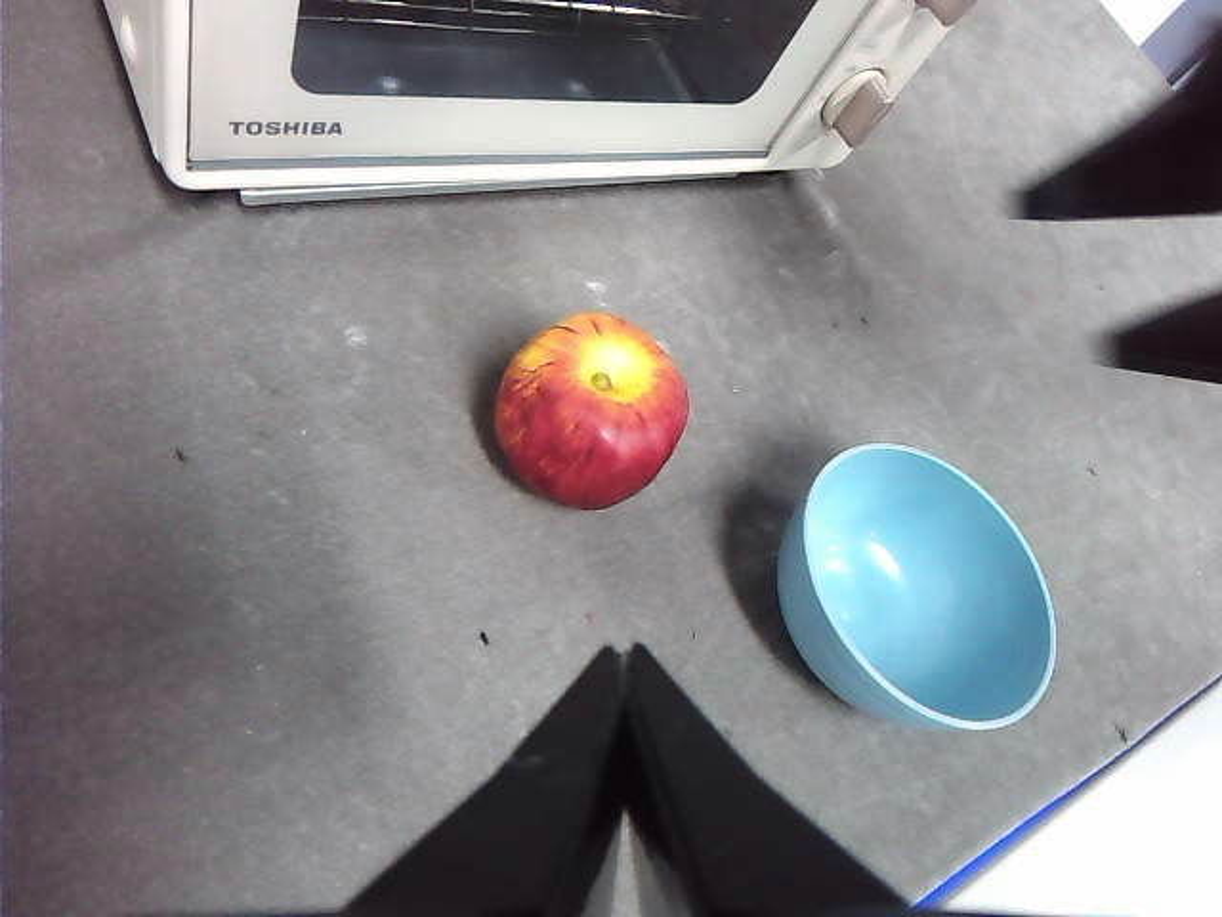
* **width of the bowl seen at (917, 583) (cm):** 12
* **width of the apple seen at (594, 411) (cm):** 8
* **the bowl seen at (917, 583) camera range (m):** 0.40
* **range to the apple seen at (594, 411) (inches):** 12
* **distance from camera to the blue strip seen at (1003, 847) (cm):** 37
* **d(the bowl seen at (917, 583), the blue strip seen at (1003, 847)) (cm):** 12
